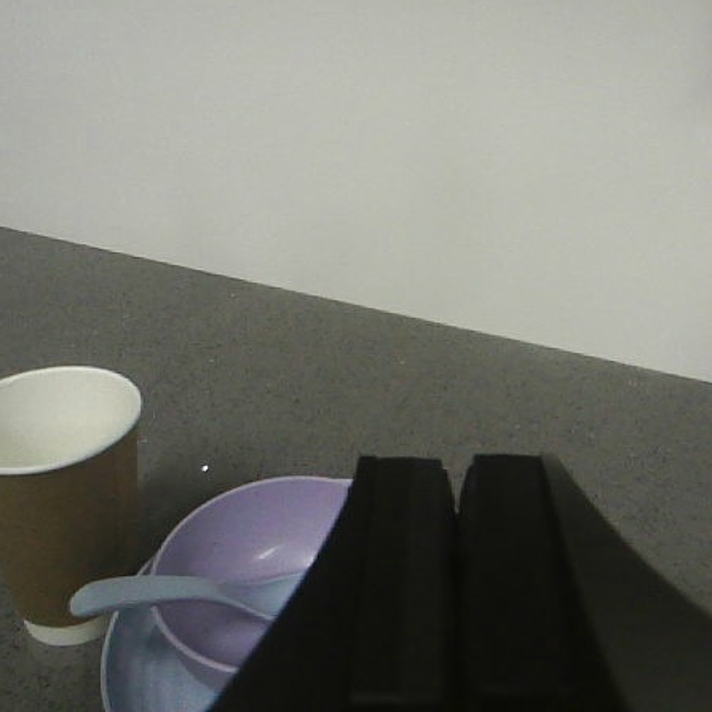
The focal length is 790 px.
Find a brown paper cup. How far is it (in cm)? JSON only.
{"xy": [47, 489], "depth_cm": 36.7}
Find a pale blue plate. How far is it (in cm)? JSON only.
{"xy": [128, 664], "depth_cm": 39.8}
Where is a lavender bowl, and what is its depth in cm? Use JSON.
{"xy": [241, 551], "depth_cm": 45.7}
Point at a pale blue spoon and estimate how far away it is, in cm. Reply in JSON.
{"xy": [155, 594], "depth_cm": 37.4}
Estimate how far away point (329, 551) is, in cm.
9.1
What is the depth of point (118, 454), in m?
0.391
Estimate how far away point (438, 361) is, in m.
0.712
